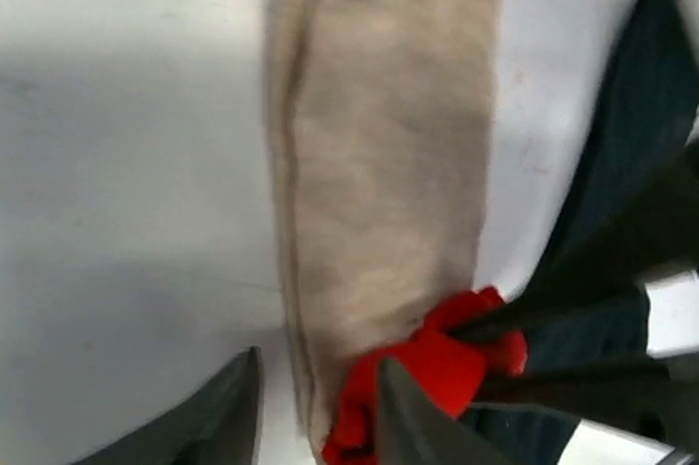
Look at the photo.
- the beige cloth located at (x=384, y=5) left/right of gripper: Right
- gripper approach distance the beige cloth: 8 cm
